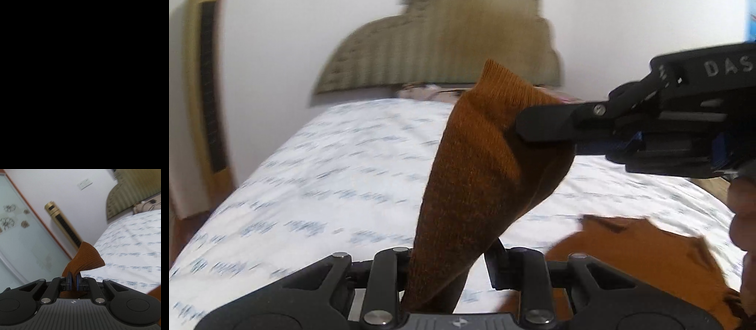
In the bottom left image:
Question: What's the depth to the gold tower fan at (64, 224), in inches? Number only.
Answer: 39.2

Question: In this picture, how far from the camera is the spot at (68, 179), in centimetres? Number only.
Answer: 92.8

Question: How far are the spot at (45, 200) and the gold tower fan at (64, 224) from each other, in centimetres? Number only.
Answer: 50.4

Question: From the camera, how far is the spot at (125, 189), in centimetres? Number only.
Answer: 87.5

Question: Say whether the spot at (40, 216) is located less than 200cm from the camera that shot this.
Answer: Yep

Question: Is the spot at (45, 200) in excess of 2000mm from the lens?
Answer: Nope

